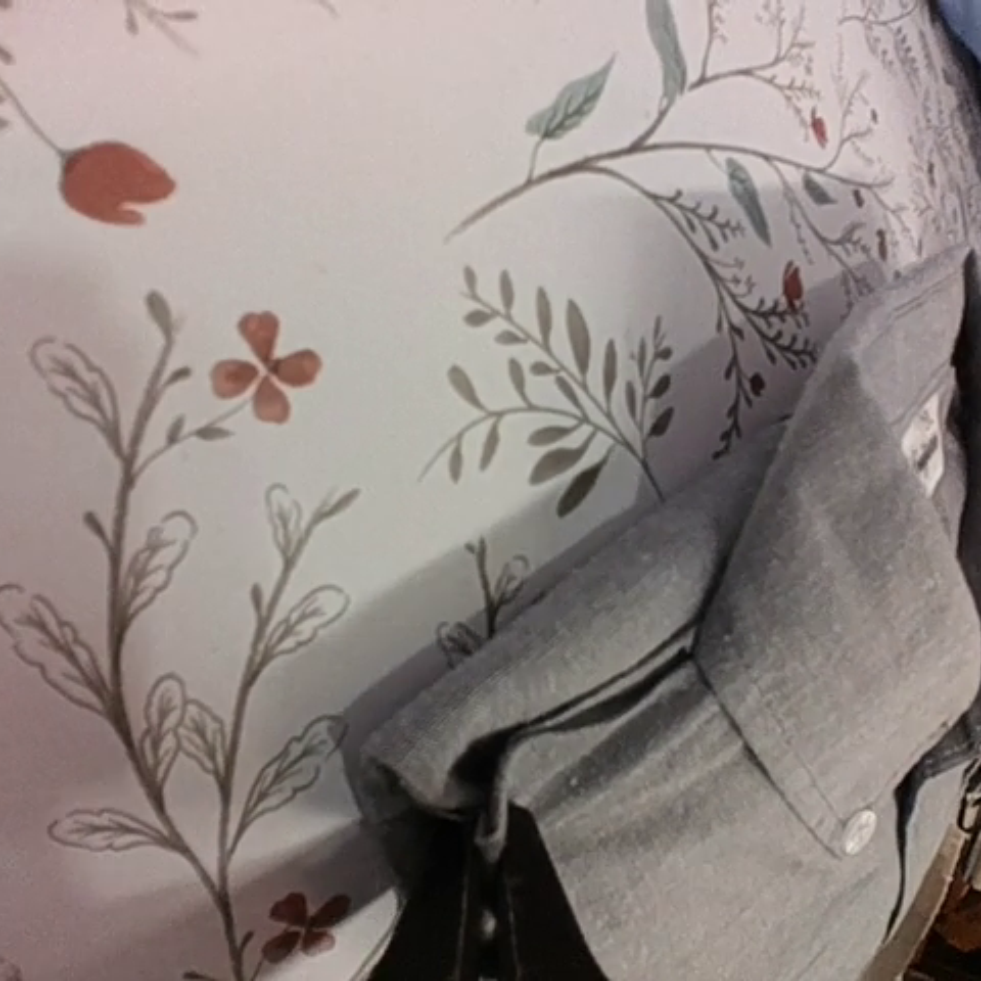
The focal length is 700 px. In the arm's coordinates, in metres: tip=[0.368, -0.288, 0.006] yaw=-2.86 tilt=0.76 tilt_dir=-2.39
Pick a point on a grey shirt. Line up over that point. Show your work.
Grey shirt: at (806, 634)
Where the gripper would land: (458, 814)
Gap right in the image: about 0.055 m
Gap up in the image: about 0.022 m
Image right, in the arm's axes = (cos(yaw), sin(yaw)) = (cos(-2.86), sin(-2.86)) = (-0.961, -0.278)
Image up, in the arm's axes = (-sin(yaw), cos(yaw)) = (0.278, -0.961)
Move = gap right * image right + gap up * image up = 0.055 * (-0.961, -0.278) + 0.022 * (0.278, -0.961) = (-0.047, -0.036) m
Target = tip + move = (0.368, -0.288) + (-0.047, -0.036) = (0.321, -0.324) m
Distance to move = sqrt((-0.047)^2 + (-0.036)^2) = 0.059 m
Lined up before moving (within 0.02 m)? 0.059 >= 0.02, so no
